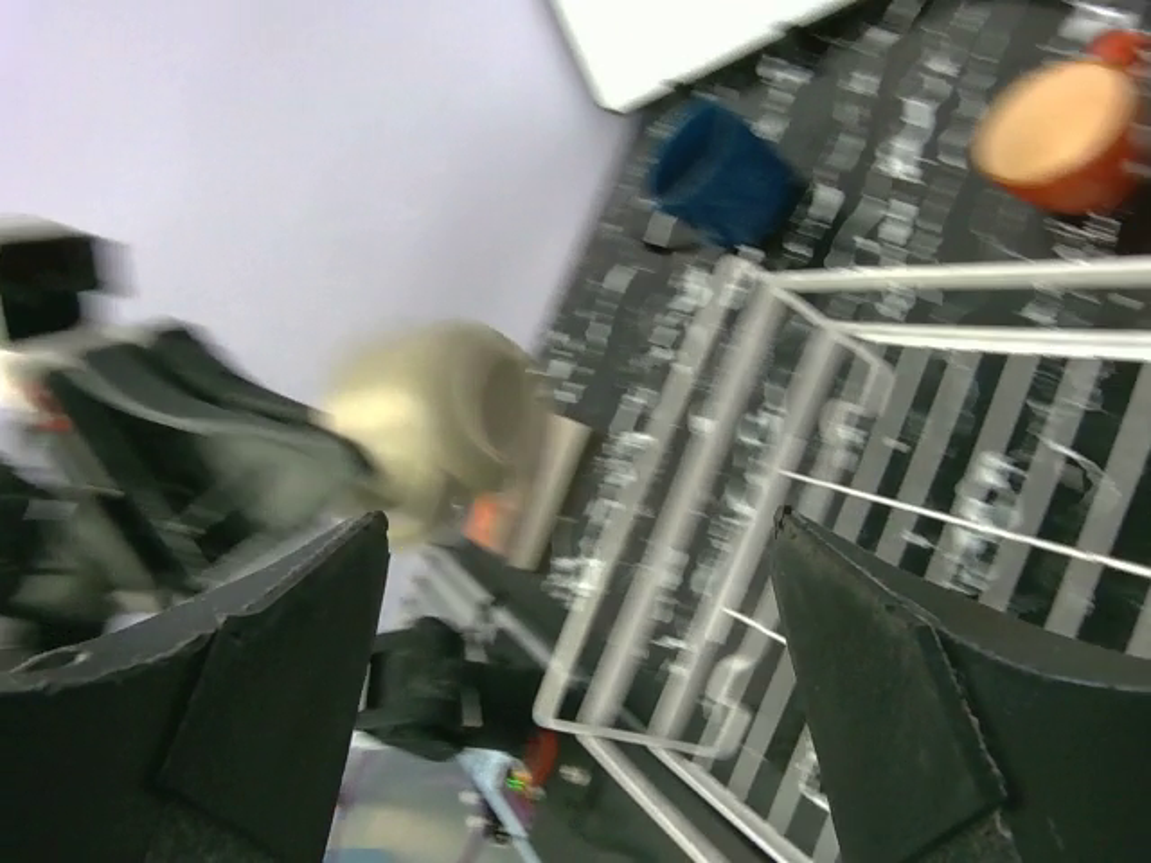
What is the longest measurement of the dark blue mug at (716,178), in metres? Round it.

0.11 m.

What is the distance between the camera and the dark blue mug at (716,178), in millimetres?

507 mm.

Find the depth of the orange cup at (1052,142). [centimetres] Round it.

33 cm.

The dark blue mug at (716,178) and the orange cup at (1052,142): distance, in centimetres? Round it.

22 cm.

